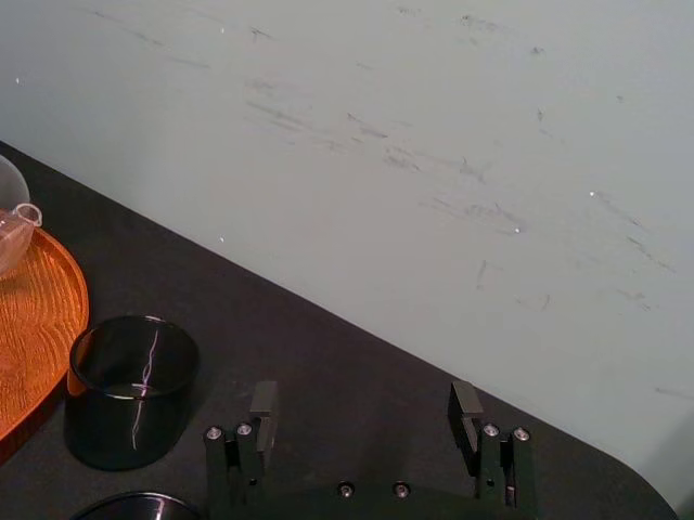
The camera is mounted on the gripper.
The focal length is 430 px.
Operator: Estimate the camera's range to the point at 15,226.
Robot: 26.2 centimeters.
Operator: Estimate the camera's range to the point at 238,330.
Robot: 37.0 centimeters.
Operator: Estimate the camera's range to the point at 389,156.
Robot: 38.6 centimeters.
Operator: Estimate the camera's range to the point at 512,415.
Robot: 40.7 centimeters.
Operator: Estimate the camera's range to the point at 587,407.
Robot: 41.4 centimeters.
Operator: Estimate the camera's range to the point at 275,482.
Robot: 26.1 centimeters.
